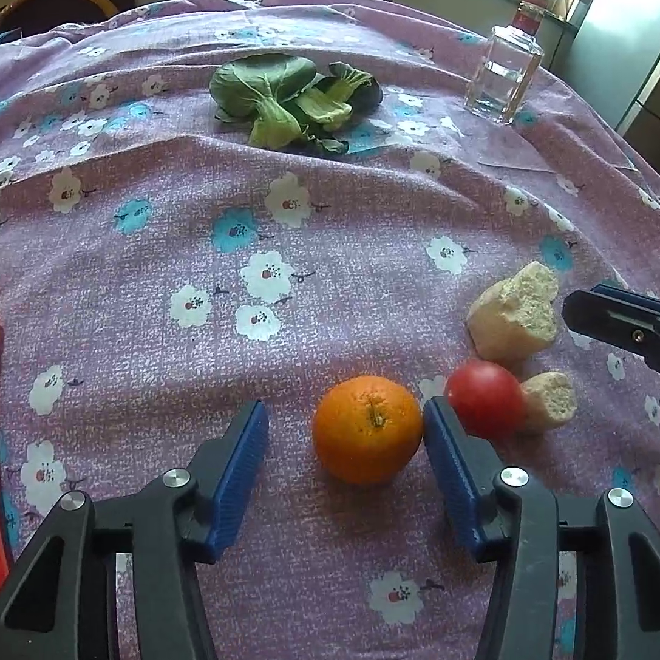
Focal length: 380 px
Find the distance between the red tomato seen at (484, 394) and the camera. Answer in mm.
around 121 mm
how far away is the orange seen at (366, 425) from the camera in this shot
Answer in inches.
around 4.2 in
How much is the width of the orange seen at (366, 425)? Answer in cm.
around 3.4 cm
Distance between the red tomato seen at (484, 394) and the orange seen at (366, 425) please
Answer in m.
around 0.045 m
